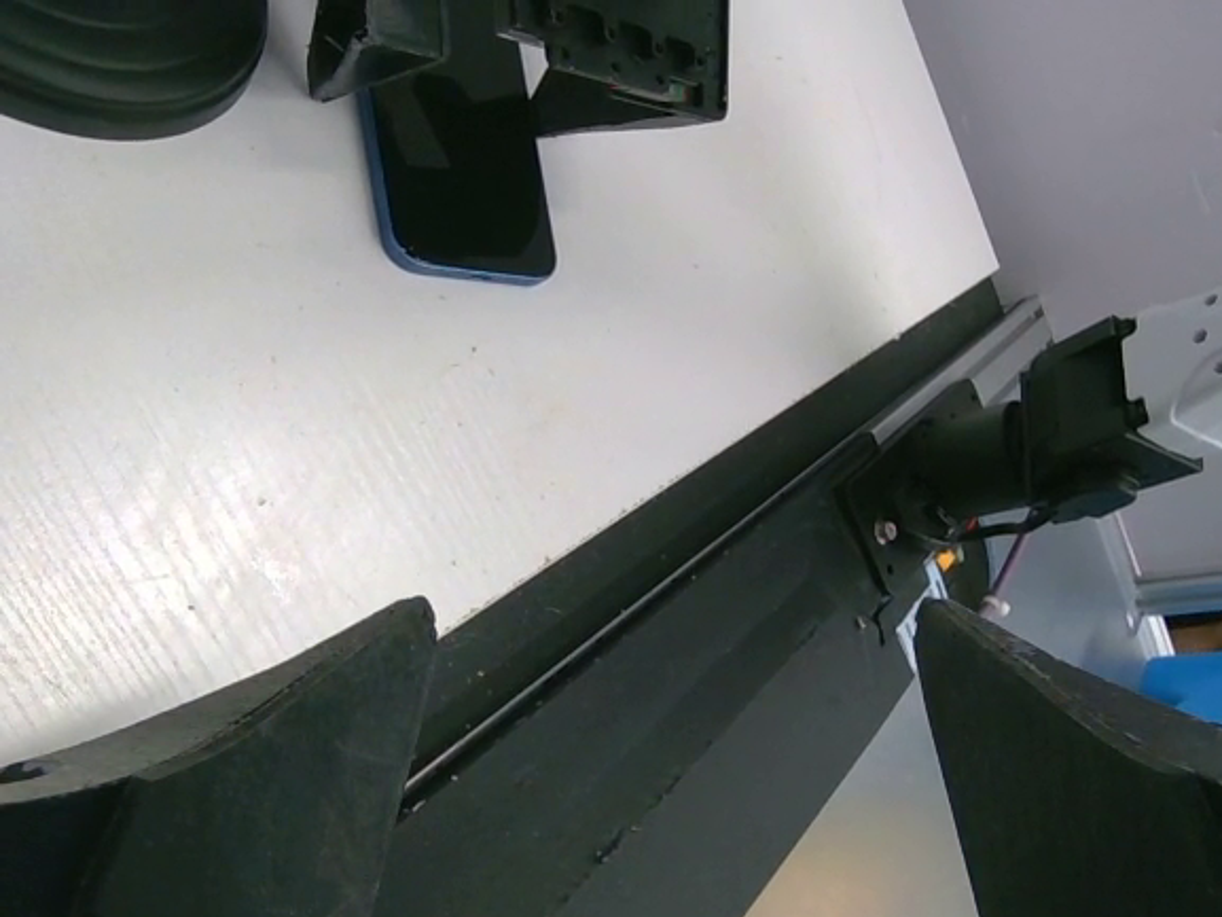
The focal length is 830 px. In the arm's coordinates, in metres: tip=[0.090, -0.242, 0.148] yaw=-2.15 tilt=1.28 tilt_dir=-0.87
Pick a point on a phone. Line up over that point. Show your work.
Phone: pixel (450, 132)
Spot straight below the gripper: (348, 670)
Error right in the picture: about 0.012 m
Error up in the picture: about 0.195 m
Picture right, in the arm's axes = (cos(yaw), sin(yaw)) = (cos(-2.15), sin(-2.15)) = (-0.547, -0.837)
Picture up, in the arm's axes = (-sin(yaw), cos(yaw)) = (0.837, -0.547)
Move = error right * picture right + error up * picture up = 0.012 * (-0.547, -0.837) + 0.195 * (0.837, -0.547) = (0.157, -0.117) m
Target = tip + move = (0.090, -0.242) + (0.157, -0.117) = (0.247, -0.359) m
Length of the move = sqrt(0.157^2 + (-0.117)^2) = 0.196 m
Already lined up (within 0.02 m)? 0.196 >= 0.02, so no
